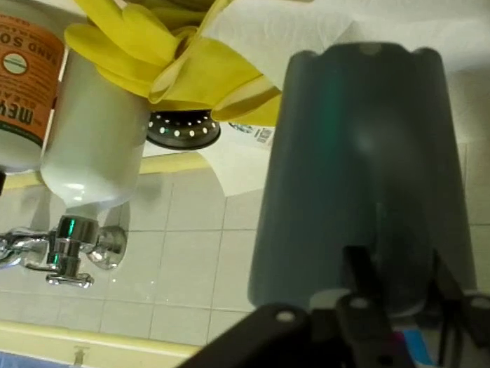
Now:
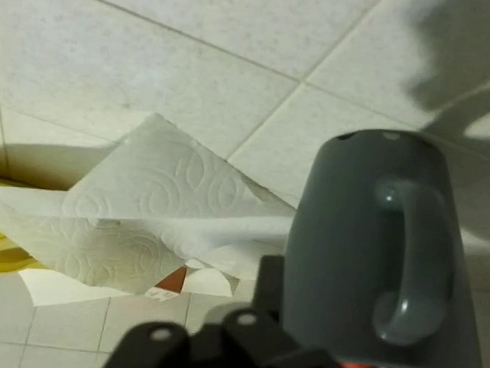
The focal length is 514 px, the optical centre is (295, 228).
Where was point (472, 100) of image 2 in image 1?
out of view
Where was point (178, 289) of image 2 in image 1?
hidden
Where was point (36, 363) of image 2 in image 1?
[233, 244]
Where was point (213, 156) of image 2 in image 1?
out of view
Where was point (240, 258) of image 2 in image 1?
hidden
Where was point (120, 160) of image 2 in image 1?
out of view
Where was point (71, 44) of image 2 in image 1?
out of view
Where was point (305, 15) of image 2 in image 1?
out of view
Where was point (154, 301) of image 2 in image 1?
hidden
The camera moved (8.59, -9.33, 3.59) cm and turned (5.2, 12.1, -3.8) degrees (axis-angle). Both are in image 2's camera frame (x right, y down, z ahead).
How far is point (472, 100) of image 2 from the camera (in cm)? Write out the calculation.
Match in image 1: out of view, so can't triangulate
Depth by eye ≈ 19.9 cm
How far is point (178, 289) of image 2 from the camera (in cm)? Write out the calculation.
Match in image 1: hidden, so can't triangulate
Depth by eye ≈ 52.9 cm
